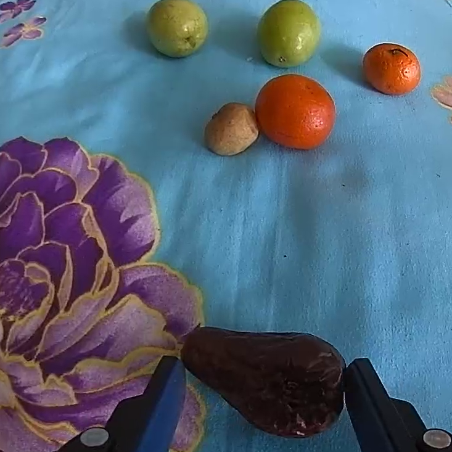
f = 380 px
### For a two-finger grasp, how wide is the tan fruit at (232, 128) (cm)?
~2.5 centimeters.

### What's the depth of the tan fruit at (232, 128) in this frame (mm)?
~162 millimeters.

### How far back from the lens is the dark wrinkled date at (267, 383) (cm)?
~10.7 centimeters.

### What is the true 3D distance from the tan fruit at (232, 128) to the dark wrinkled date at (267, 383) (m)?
~0.112 meters.

